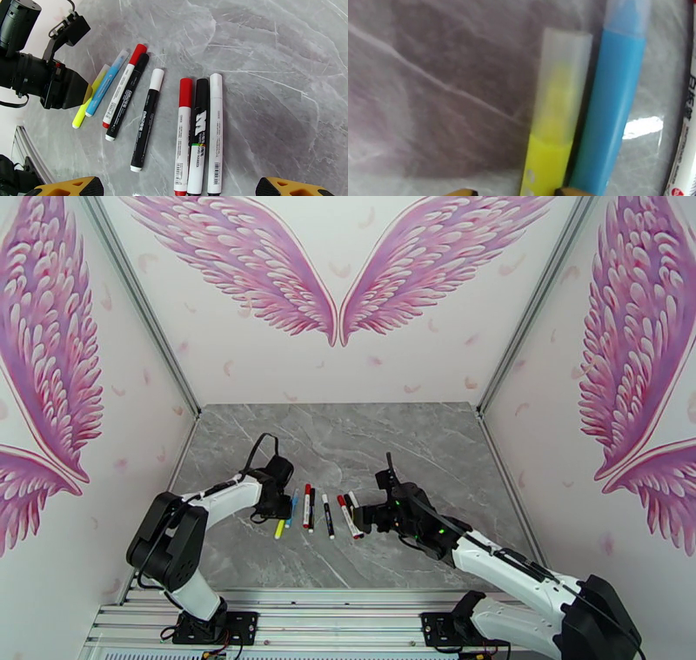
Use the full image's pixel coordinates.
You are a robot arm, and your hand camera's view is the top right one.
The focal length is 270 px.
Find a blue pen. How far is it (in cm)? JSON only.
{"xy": [608, 121], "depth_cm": 8.4}
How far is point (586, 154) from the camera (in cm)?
8.9
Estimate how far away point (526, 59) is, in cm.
9.0
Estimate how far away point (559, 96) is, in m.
0.08
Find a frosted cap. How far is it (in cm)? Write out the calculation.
Pixel: (563, 69)
Endpoints: (538, 83), (583, 90)
Span in pixels = sqrt((583 - 538)**2 + (90 - 83)**2) = 46 px
True span ~ 1.4 cm
Distance = focal length * true span / span in pixels = 270 * 1.4 / 46 = 8.2 cm
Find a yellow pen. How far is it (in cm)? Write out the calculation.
Pixel: (541, 172)
Endpoints: (528, 140), (571, 147)
Span in pixels = sqrt((571 - 528)**2 + (147 - 140)**2) = 44 px
True span ~ 1.5 cm
Distance = focal length * true span / span in pixels = 270 * 1.5 / 44 = 9.2 cm
